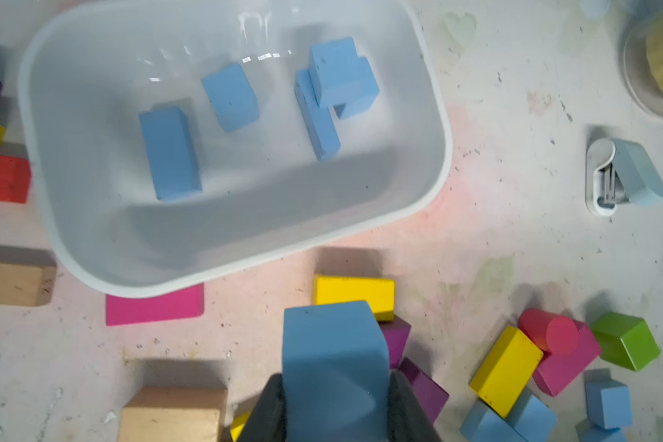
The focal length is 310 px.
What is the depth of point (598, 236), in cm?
29.8
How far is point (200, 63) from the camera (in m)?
0.239
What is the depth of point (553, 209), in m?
0.292
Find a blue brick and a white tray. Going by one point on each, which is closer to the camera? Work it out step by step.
Blue brick: at (335, 355), depth ~ 8.2 cm
White tray: at (125, 55), depth ~ 21.3 cm
Comparison: 8.2 < 21.3
Closer: blue brick
